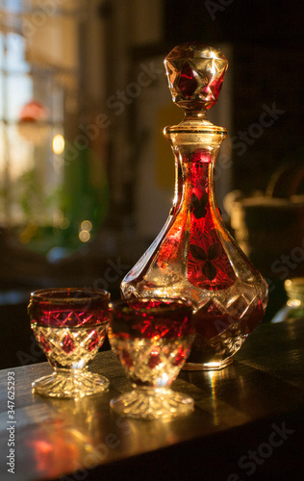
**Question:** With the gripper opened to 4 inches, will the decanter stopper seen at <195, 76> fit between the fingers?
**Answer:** Yes.

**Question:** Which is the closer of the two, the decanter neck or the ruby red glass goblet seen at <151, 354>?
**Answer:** ruby red glass goblet

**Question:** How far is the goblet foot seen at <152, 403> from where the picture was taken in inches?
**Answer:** 26.5

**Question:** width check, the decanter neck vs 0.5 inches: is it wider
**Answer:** Yes.

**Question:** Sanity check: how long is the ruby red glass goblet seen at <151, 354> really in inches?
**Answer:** 3.3

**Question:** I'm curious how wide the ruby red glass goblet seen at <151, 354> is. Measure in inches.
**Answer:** 2.0

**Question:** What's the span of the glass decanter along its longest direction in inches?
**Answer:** 10.4

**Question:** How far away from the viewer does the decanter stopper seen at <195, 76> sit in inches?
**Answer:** 31.0

